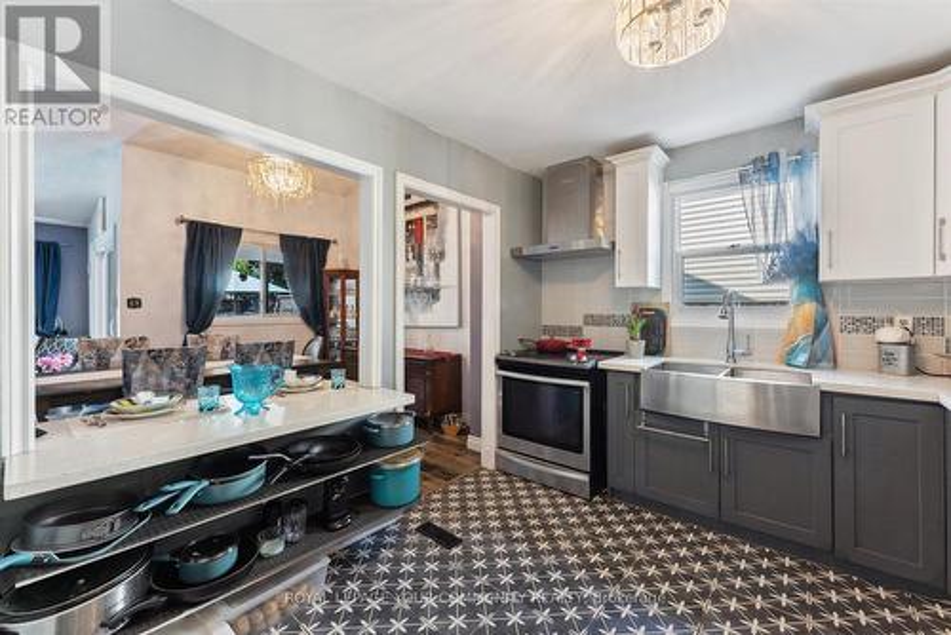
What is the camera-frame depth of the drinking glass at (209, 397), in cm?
179.7
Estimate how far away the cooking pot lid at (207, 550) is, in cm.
146.7
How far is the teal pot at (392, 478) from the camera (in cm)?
204.7
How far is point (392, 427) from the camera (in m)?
2.04
